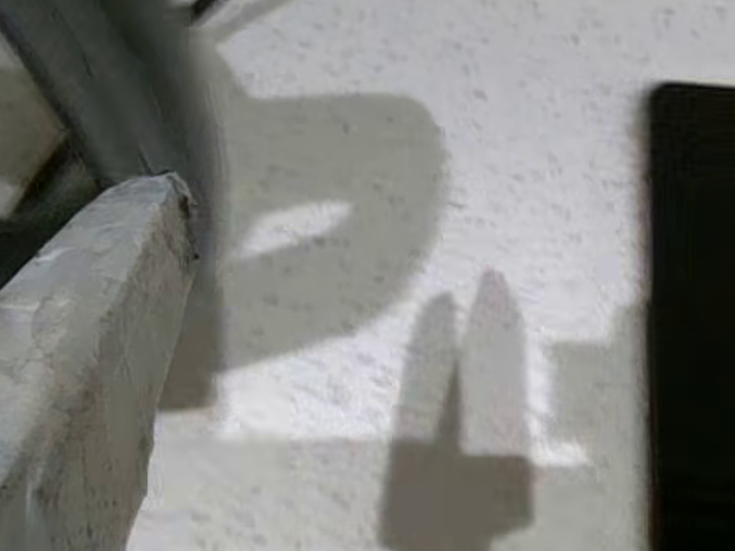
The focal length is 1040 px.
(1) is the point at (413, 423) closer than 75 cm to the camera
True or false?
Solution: true
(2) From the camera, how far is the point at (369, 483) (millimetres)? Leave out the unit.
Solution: 297
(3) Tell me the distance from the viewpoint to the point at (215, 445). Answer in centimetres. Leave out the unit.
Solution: 30.4
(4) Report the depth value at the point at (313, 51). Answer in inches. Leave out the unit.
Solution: 14.3
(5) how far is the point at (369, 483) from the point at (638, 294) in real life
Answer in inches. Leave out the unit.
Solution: 4.0
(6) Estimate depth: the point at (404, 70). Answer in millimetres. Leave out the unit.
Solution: 357
